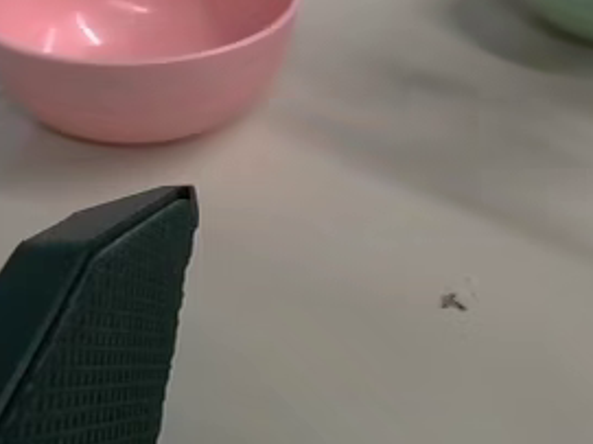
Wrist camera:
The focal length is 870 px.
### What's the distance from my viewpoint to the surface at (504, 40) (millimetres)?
approx. 441 millimetres

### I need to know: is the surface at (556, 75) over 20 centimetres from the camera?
yes

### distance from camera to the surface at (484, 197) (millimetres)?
approx. 329 millimetres

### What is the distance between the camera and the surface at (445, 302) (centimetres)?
approx. 28.2 centimetres

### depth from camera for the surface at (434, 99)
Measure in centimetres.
approx. 38.6 centimetres

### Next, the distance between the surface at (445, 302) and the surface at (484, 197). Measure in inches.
approx. 2.5 inches

